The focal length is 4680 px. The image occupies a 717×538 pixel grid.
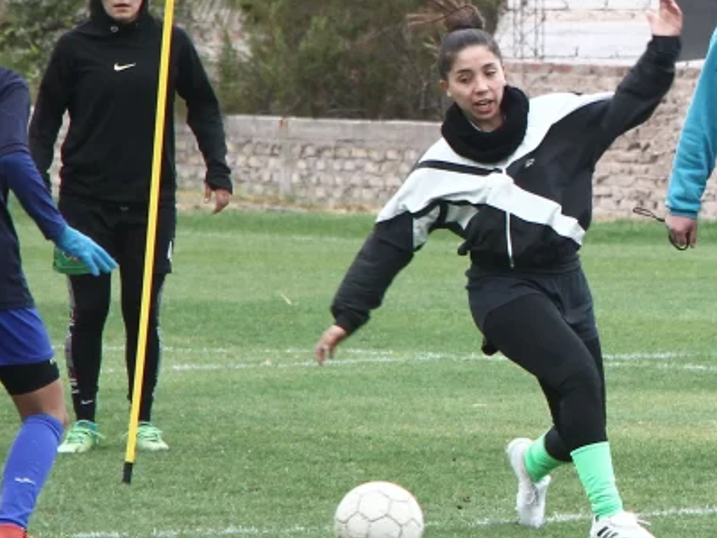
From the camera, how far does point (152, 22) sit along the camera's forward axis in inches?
760

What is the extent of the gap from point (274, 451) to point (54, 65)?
180 cm

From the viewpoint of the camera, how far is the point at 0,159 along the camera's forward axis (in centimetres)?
1246

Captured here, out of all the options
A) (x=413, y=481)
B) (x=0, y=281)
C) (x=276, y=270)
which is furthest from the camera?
(x=276, y=270)

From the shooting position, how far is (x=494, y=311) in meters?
14.5

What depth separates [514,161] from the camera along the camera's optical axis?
1430 centimetres

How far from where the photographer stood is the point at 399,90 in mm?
64043

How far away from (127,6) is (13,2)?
173 feet

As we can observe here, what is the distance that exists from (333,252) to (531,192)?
30.9 meters

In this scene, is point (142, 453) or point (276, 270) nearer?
point (142, 453)

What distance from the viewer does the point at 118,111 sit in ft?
61.9

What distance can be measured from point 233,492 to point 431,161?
8.49 feet

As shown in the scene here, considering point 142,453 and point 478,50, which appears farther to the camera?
point 142,453

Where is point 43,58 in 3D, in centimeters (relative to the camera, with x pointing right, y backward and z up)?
(-476, -7089, 319)

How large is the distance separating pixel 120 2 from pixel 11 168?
6.20m

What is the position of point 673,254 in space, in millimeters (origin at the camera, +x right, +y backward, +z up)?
(2946, -43795, 134)

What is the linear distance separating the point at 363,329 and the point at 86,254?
17.3 metres

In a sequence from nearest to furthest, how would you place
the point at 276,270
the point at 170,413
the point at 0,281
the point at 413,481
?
the point at 0,281, the point at 413,481, the point at 170,413, the point at 276,270

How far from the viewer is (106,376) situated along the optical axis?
25.3 meters

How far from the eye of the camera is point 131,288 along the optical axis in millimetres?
19086

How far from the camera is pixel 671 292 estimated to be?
3515 centimetres

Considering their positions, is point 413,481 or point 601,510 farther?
point 413,481

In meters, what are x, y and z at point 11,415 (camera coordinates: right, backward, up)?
(-1.59, -21.50, -0.67)
